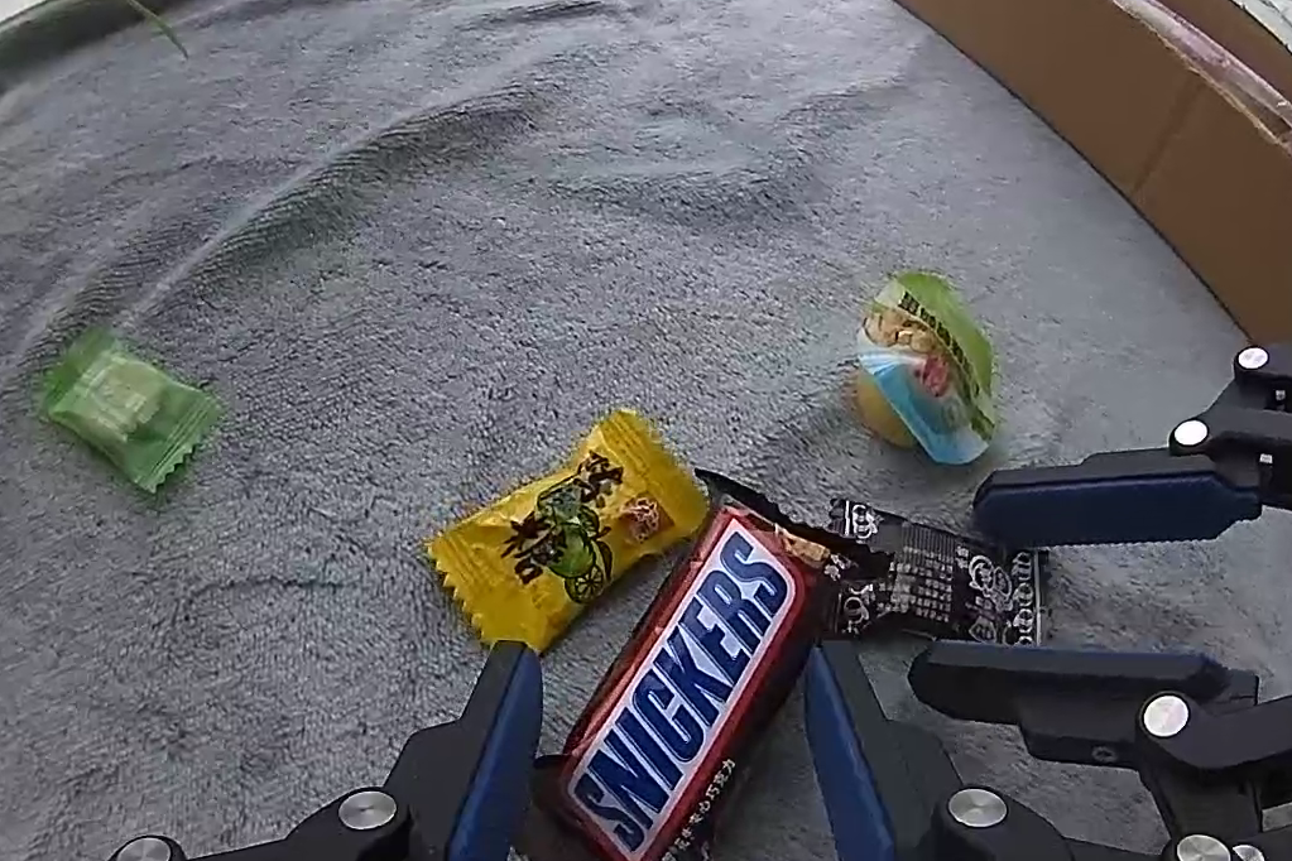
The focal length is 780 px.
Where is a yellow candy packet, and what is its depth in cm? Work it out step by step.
Position in the image: (527, 559)
Edges: (465, 610), (676, 460)
Size in the image = √((676 - 465)² + (610 - 460)²) = 259 px
Real size ≈ 4.6 cm
Distance from the camera = focal length × real size / size in the image = 780 × 4.6 / 259 = 13.9 cm
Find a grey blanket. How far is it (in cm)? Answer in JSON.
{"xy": [485, 167], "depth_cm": 18.5}
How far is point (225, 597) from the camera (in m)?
0.122
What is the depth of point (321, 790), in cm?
11.0
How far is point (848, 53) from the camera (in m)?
0.245
